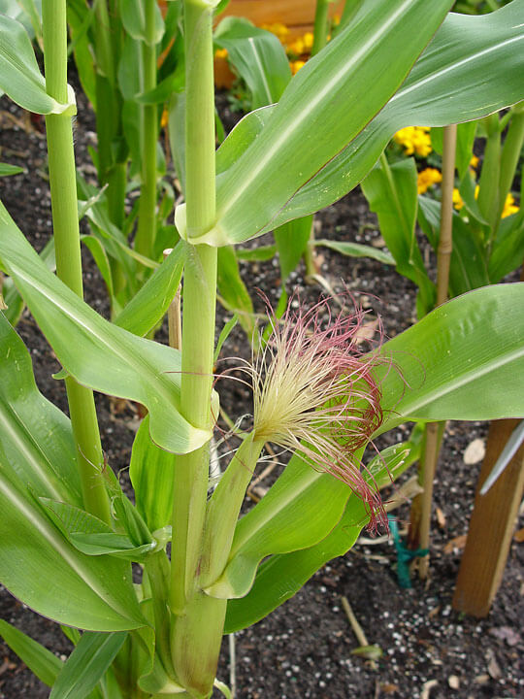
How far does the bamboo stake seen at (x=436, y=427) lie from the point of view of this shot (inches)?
43.0 in

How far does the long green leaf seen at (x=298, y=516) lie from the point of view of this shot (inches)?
32.0 in

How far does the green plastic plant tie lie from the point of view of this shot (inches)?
46.3 in

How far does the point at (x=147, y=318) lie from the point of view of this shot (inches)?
31.7 in

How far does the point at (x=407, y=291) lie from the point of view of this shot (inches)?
60.3 in

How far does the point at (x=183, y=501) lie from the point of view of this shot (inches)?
30.9 in

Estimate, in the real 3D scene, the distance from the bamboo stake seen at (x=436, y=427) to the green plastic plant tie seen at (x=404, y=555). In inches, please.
6.5 in

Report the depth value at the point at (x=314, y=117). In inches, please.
27.7 in

